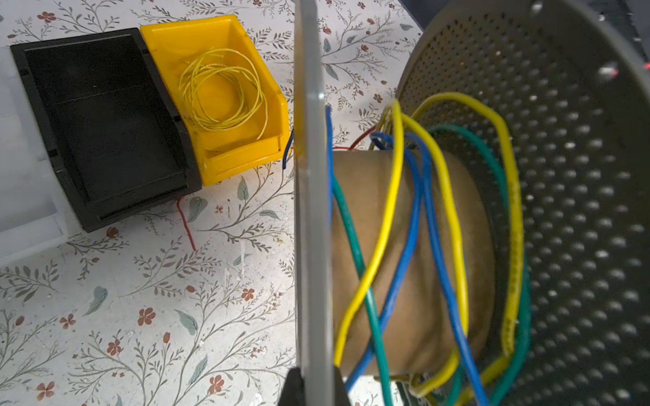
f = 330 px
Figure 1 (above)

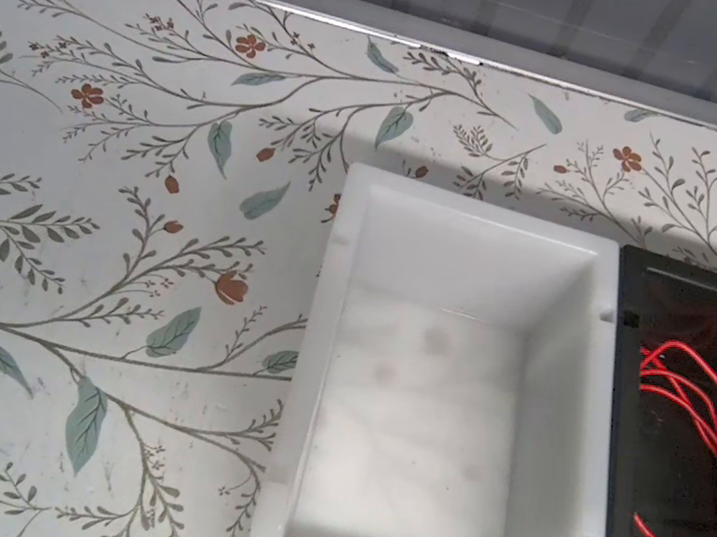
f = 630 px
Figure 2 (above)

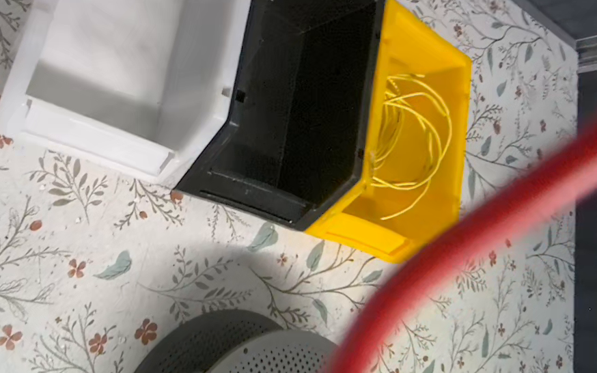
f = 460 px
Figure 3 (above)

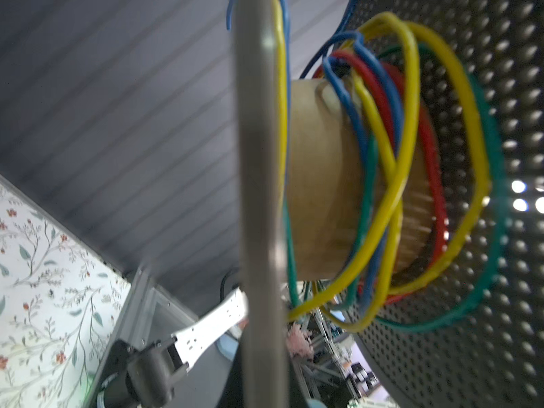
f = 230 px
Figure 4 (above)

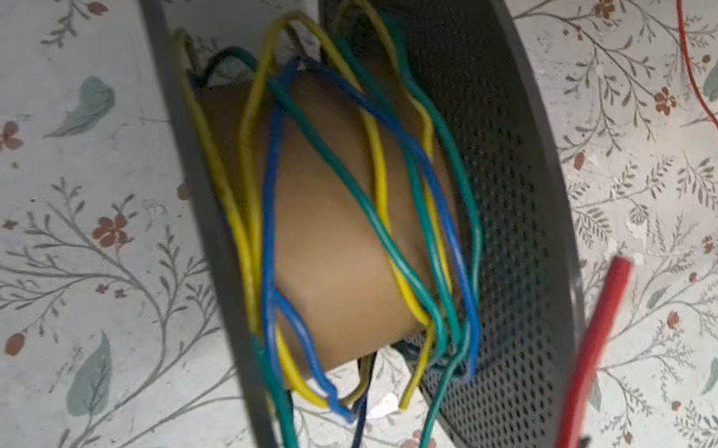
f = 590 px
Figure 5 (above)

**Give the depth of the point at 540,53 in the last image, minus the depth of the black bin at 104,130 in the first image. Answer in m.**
-0.055

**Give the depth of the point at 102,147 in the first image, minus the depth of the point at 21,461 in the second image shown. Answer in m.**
0.106

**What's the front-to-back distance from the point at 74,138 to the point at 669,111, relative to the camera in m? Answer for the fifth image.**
0.072

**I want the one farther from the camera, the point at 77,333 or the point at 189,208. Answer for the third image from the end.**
point at 189,208

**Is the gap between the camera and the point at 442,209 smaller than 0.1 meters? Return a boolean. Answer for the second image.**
false

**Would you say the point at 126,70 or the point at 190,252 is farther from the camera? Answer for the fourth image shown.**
point at 190,252

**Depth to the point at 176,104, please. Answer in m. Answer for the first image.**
0.345

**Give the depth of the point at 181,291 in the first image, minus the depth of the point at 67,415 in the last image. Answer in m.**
0.056

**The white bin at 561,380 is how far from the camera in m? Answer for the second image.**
0.264

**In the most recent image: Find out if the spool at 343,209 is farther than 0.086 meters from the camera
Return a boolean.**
true

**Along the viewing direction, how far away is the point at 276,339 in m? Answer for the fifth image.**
0.158

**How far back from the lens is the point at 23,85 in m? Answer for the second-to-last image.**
0.434

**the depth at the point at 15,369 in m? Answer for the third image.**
0.255

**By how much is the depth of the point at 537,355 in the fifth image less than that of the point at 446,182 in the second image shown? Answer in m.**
0.216

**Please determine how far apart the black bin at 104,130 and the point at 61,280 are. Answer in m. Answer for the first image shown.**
0.166

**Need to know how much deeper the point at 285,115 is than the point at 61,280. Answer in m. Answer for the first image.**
0.085

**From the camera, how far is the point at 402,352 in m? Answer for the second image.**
0.313

